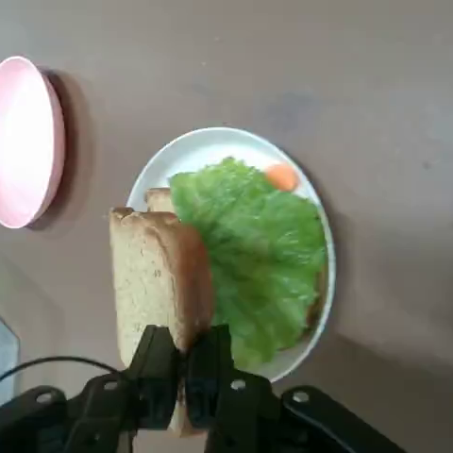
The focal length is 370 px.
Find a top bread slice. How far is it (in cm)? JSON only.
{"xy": [155, 293], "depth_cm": 14.7}
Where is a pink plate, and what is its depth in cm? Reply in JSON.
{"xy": [16, 142], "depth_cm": 46.3}
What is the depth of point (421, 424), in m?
0.198
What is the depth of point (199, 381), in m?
0.108
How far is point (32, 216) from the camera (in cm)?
40.4
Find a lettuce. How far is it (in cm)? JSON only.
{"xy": [260, 249], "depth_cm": 20.7}
